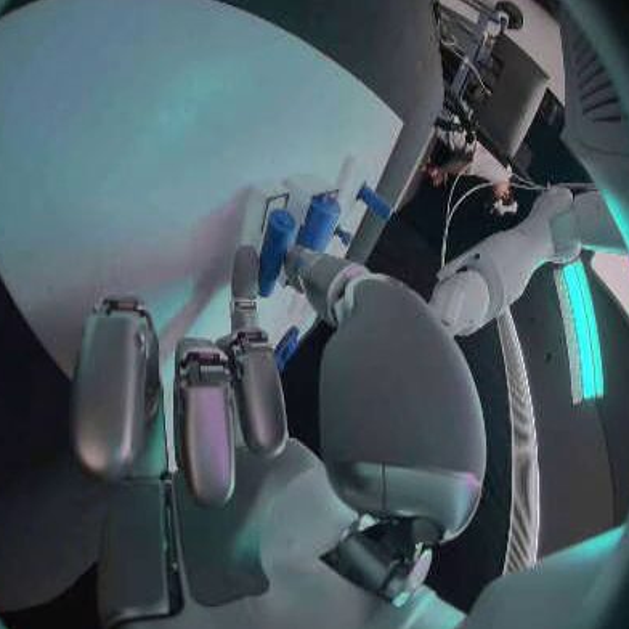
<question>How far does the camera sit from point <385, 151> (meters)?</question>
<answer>About 0.261 meters.</answer>
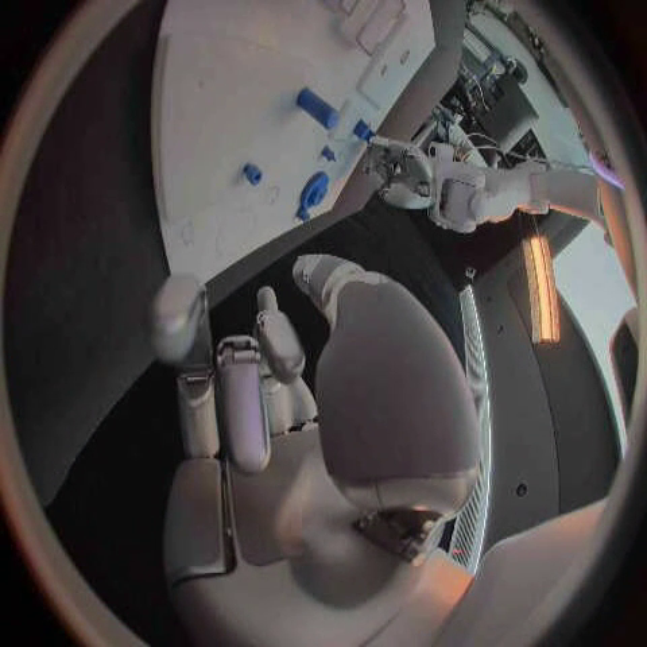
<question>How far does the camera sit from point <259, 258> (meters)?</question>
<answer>About 0.330 meters.</answer>
